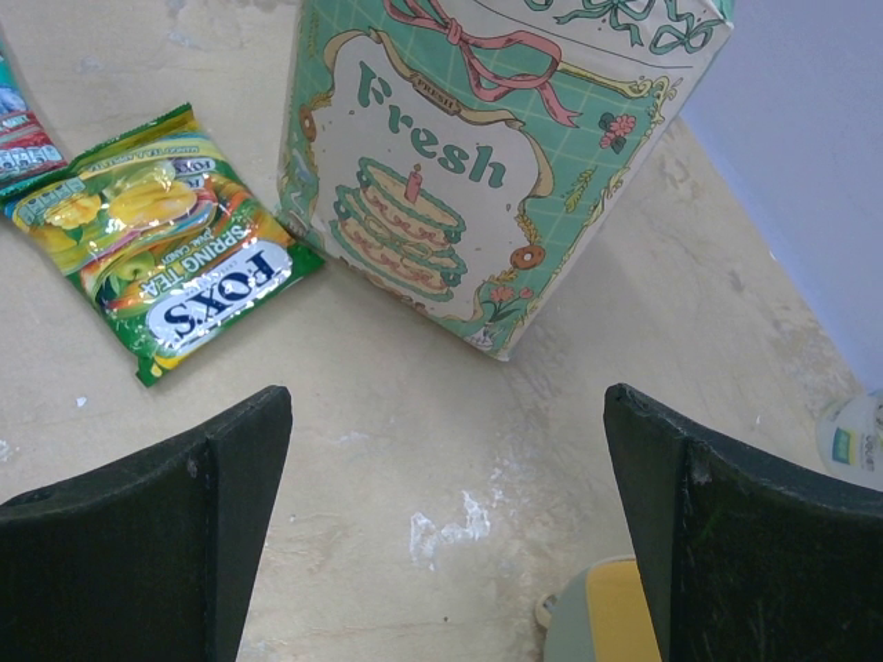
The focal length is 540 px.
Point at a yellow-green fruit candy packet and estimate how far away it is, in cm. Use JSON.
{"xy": [148, 221], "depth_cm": 34.4}
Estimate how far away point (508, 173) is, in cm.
27.8
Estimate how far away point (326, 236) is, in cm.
36.4
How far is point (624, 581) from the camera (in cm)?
25.7
